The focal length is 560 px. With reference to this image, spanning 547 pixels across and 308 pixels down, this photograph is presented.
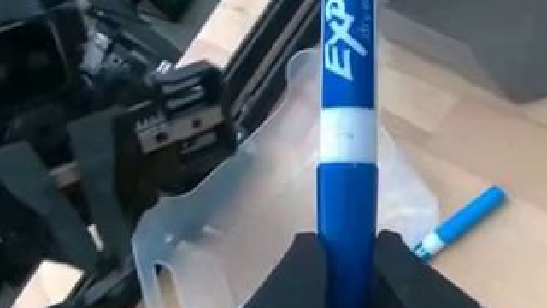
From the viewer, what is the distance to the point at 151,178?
0.289 m

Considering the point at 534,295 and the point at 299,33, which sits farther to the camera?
the point at 299,33

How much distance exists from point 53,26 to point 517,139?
273 mm

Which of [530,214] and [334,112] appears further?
[530,214]

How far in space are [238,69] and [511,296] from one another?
0.332 metres

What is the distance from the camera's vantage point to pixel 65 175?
26.8 centimetres

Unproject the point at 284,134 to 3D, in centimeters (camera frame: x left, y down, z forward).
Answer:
(-1.0, -1.7, 48.1)

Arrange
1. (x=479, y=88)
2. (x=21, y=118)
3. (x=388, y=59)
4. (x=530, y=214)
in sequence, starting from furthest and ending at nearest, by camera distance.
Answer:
1. (x=388, y=59)
2. (x=479, y=88)
3. (x=530, y=214)
4. (x=21, y=118)

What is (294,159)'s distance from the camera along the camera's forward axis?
46.5cm

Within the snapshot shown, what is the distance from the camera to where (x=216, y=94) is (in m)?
0.303

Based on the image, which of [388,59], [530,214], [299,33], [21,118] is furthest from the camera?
[299,33]

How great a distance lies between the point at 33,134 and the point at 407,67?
0.913 feet

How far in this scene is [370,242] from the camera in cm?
9.8

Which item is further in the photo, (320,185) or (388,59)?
(388,59)

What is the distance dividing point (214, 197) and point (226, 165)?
30 mm

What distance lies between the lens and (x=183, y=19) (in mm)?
2523

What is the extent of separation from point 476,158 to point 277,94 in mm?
205

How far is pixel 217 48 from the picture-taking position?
2.031 feet

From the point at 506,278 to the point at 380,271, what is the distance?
0.256 m

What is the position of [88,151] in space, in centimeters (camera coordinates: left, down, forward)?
(8.2, -0.1, 25.1)

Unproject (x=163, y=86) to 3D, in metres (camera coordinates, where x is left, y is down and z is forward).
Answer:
(0.057, -0.035, 0.294)

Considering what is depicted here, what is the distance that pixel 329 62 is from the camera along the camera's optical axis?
10.2cm

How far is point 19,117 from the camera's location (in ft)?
0.883
